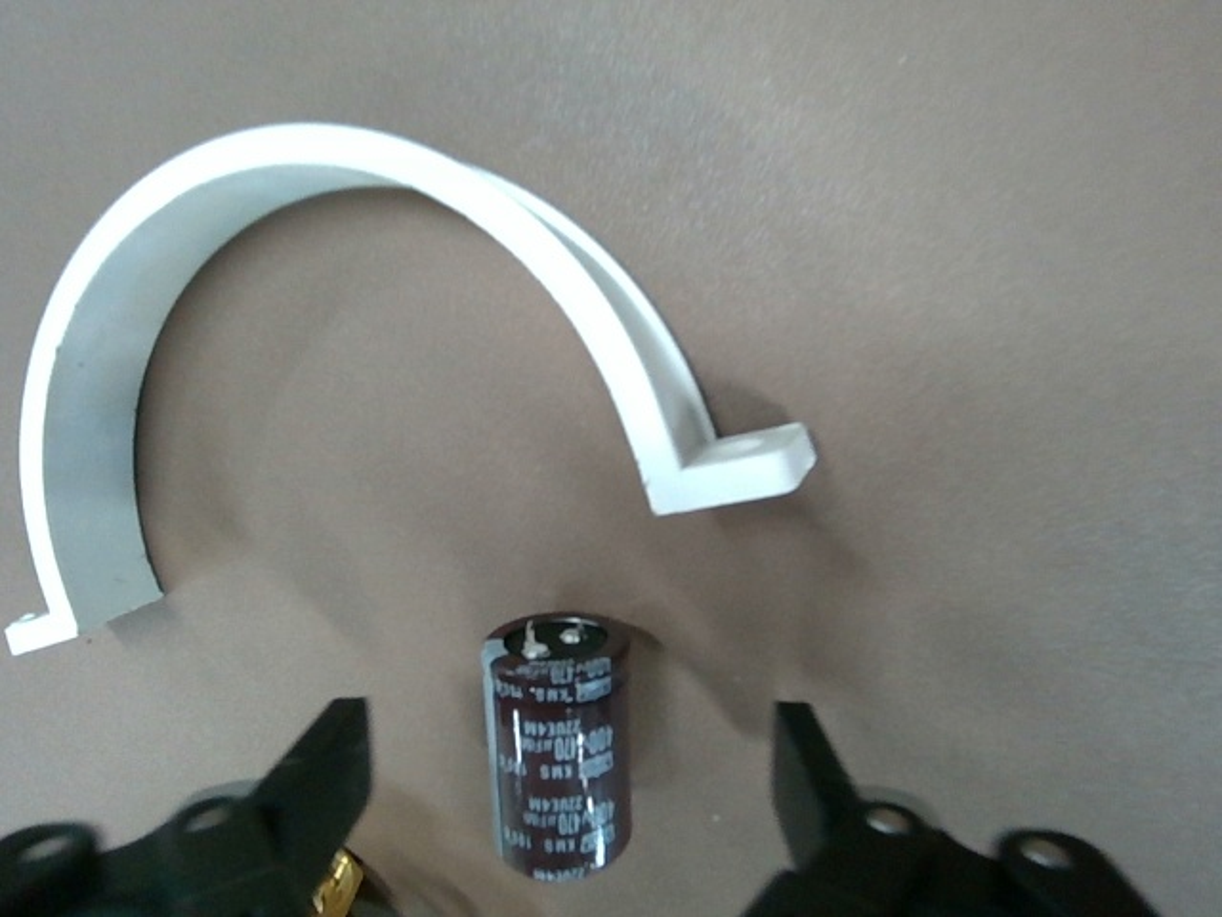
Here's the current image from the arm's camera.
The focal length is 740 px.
Assuming the axes x forward, y left, z up, what is the location of the white curved clip in centimeters relative to the camera?
=> (16.3, 11.0, 4.0)
Where in 3D space is the dark cylindrical capacitor, relative to the camera? Use the camera axes x forward, y left, z up and give the answer in centimeters.
=> (14.0, 1.2, -3.8)
